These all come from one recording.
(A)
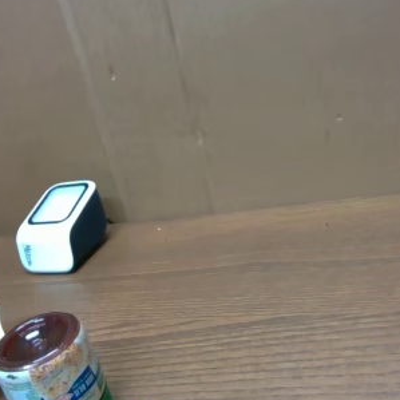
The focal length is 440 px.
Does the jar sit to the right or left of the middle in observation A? Left
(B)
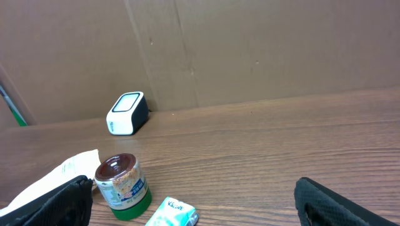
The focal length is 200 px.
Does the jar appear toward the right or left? Left
